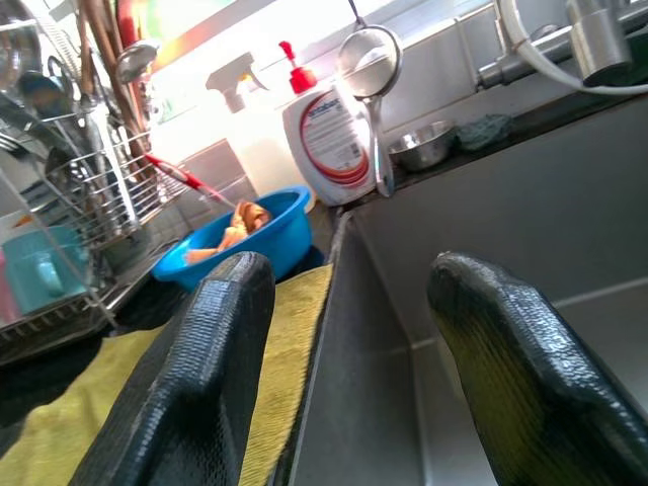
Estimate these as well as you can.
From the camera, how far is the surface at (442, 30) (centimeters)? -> The camera is 46.0 cm from the surface at (442, 30).
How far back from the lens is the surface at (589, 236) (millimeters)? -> Roughly 466 mm.
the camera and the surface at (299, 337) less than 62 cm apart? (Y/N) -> Y
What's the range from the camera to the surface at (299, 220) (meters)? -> That's 0.379 m.
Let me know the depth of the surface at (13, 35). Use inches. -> The surface at (13, 35) sits about 15.2 in away.
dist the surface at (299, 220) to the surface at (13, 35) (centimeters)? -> roughly 32.6 cm
